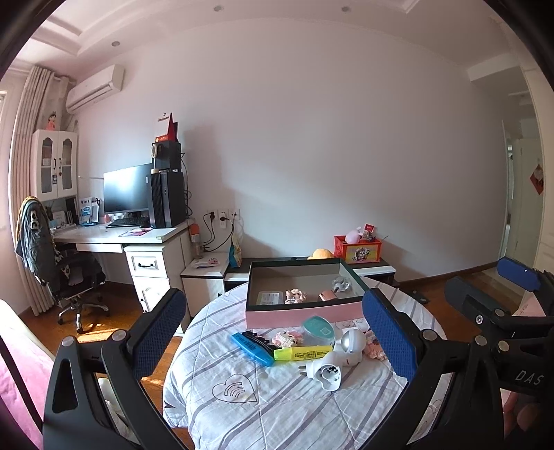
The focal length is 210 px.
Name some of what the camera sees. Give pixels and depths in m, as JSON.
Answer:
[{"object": "round table", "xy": [277, 408], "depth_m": 0.211}, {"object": "pink box", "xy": [304, 313], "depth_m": 0.397}, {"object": "desk", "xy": [117, 235], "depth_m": 1.109}]

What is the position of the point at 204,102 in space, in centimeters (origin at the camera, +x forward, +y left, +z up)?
(138.5, 52.9, 97.4)

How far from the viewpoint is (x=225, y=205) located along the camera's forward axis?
1.545 m

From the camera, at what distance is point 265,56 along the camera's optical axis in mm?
1307

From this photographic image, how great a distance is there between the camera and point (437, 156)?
146.3 cm

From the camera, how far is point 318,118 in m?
1.425

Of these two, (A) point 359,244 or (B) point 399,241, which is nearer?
(A) point 359,244

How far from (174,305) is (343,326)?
391 millimetres

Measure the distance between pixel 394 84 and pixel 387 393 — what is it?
2.096 metres

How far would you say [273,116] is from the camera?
142.1cm

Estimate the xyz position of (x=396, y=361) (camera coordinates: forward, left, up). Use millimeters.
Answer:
(62, -50, -54)

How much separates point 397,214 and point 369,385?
1647 mm

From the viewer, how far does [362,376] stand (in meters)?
0.253

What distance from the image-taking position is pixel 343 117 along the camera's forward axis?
142.1cm

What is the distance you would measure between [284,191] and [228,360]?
4.353 ft

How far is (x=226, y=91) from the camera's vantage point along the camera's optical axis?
1.373 meters

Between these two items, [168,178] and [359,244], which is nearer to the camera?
[168,178]

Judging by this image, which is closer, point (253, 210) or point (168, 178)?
point (168, 178)
